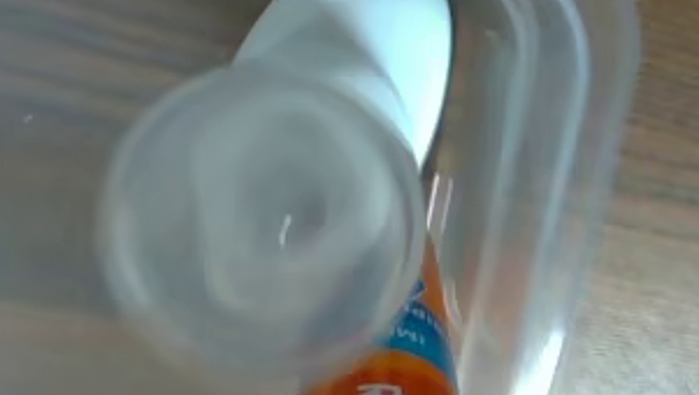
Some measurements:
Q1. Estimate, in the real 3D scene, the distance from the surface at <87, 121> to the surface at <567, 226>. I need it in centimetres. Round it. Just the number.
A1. 14

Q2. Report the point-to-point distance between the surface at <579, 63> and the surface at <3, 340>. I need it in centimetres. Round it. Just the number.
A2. 19

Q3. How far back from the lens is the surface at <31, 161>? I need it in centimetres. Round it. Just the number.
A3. 22

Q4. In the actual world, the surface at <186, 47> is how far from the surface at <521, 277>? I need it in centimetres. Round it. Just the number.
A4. 12

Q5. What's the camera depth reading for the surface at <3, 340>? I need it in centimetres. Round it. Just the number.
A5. 24

